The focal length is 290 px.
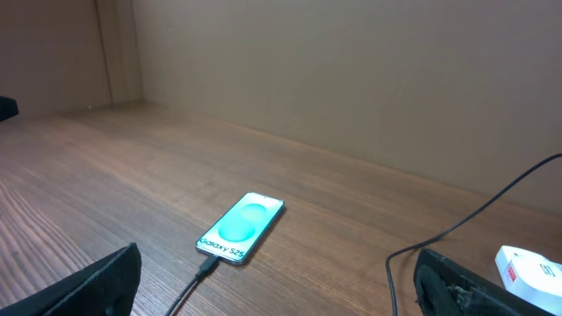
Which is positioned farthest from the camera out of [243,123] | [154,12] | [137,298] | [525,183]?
[154,12]

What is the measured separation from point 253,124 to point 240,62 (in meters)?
0.166

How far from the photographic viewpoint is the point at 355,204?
47.5 cm

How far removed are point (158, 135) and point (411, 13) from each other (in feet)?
1.994

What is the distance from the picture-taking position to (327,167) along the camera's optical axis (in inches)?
23.63

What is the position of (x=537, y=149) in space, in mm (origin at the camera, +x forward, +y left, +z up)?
(475, -437, 13)

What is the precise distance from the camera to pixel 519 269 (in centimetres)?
32.1

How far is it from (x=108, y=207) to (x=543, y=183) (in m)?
0.714

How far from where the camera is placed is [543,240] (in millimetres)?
418

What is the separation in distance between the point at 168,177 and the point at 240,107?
34.7 centimetres

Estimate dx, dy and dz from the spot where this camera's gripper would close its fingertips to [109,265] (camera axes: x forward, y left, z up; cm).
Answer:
(-1.7, 4.6, 0.5)

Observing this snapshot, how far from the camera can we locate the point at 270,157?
0.624 meters

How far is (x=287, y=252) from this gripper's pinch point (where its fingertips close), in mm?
281

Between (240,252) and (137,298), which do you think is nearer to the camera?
(137,298)

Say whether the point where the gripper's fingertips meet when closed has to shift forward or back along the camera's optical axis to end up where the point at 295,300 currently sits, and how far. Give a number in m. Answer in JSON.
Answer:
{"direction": "forward", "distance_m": 0.203}

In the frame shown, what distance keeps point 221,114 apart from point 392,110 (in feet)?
1.584

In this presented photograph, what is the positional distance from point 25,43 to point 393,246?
3.203 ft

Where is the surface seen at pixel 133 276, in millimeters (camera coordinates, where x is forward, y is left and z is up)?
(91, 47, -38)

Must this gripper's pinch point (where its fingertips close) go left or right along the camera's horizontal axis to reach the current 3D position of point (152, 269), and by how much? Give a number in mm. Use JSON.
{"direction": "left", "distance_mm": 144}

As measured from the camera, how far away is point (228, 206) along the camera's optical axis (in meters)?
0.446

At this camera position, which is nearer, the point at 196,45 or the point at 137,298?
the point at 137,298

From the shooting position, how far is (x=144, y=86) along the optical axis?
100.5cm

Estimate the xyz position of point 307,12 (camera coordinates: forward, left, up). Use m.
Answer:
(0.612, -0.064, 0.312)

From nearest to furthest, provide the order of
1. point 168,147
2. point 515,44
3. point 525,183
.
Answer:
1. point 515,44
2. point 525,183
3. point 168,147

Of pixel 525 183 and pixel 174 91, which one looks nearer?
pixel 525 183

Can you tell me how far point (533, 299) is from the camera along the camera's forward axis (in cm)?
29.6

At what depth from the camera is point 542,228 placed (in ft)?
1.464
